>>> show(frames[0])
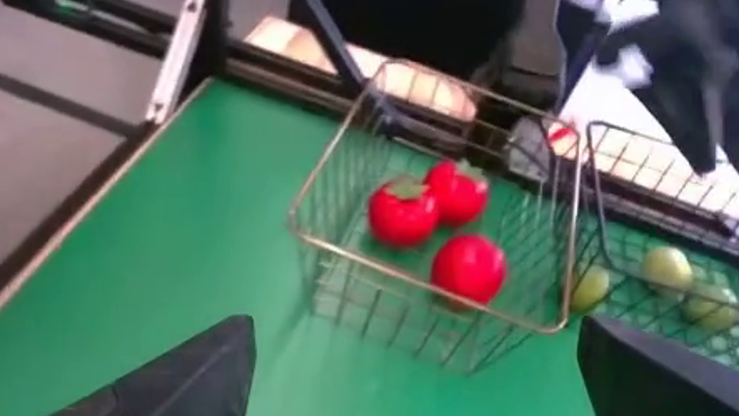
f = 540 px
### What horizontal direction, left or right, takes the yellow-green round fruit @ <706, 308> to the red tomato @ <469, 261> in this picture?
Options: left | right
left

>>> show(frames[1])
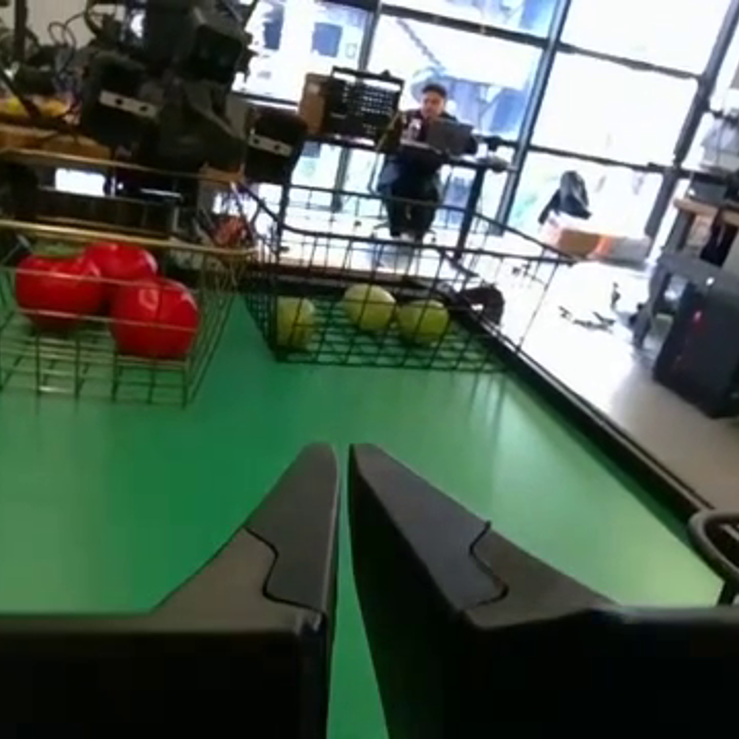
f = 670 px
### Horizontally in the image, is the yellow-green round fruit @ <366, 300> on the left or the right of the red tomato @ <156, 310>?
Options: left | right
right

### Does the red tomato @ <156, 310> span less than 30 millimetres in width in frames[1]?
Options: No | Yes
No

